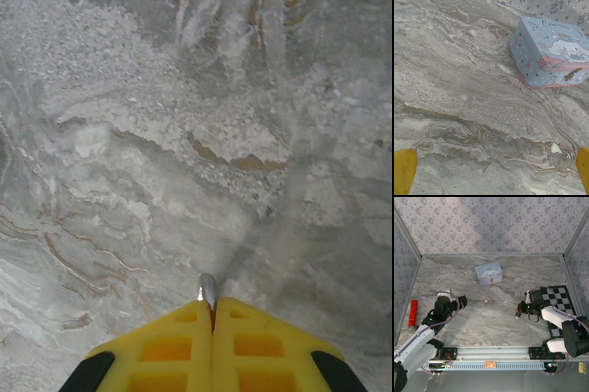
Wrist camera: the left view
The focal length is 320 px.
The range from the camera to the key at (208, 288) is 118 mm.
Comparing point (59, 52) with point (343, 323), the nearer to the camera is point (343, 323).
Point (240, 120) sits 110 mm from the camera.
